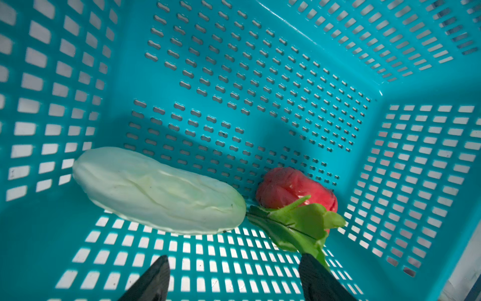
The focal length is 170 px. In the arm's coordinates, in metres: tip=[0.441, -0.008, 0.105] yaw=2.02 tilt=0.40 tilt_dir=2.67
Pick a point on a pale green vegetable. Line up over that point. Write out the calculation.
Pale green vegetable: pixel (158, 190)
Spot straight below the gripper: (215, 220)
Offset right in the picture ≈ -0.039 m
Offset up in the picture ≈ 0.027 m
Picture right, in the arm's axes = (cos(yaw), sin(yaw)) = (cos(2.02), sin(2.02)) = (-0.434, 0.901)
Picture up, in the arm's axes = (-sin(yaw), cos(yaw)) = (-0.901, -0.434)
Move = offset right × picture right + offset up × picture up = -0.039 × (-0.434, 0.901) + 0.027 × (-0.901, -0.434) = (-0.007, -0.047) m
Target = tip + move = (0.441, -0.008) + (-0.007, -0.047) = (0.434, -0.055) m
Distance to move = √((-0.007)² + (-0.047)²) = 0.048 m
Lined up before moving (within 0.02 m)? 0.048 ≥ 0.02, so no
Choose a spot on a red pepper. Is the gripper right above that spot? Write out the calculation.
Red pepper: pixel (291, 186)
Spot straight below the gripper: (215, 220)
Offset right in the picture ≈ 0.074 m
Offset up in the picture ≈ 0.015 m
Picture right, in the arm's axes = (cos(yaw), sin(yaw)) = (cos(2.02), sin(2.02)) = (-0.434, 0.901)
Picture up, in the arm's axes = (-sin(yaw), cos(yaw)) = (-0.901, -0.434)
Move = offset right × picture right + offset up × picture up = 0.074 × (-0.434, 0.901) + 0.015 × (-0.901, -0.434) = (-0.046, 0.060) m
Target = tip + move = (0.441, -0.008) + (-0.046, 0.060) = (0.395, 0.052) m
Distance to move = √((-0.046)² + 0.060²) = 0.076 m
Lined up (within 0.02 m)? 0.076 ≥ 0.02, so no
